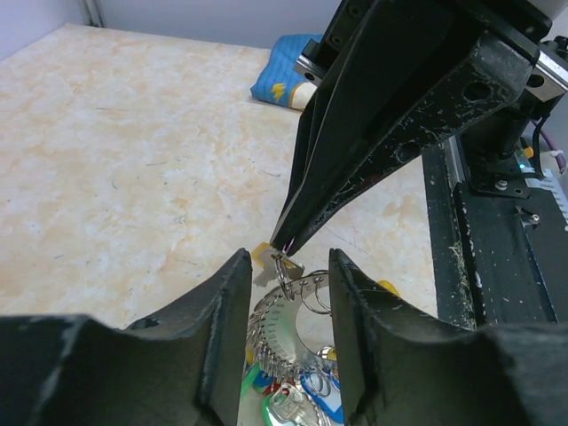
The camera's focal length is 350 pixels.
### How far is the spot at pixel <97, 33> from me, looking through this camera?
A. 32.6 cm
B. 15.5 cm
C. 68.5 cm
C

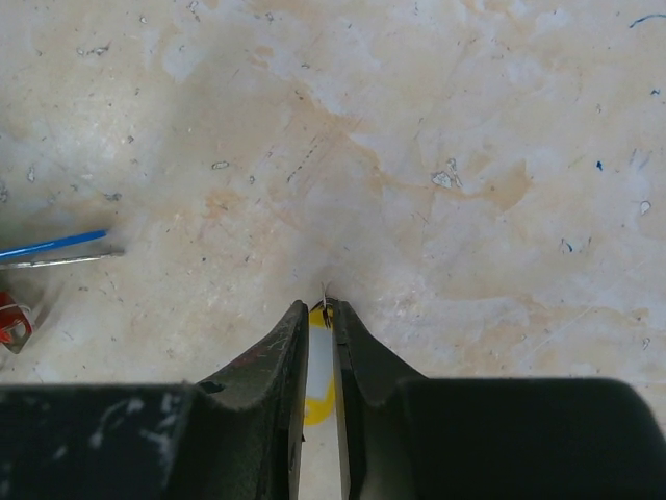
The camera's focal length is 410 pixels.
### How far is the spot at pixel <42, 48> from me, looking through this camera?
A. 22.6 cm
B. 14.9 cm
B

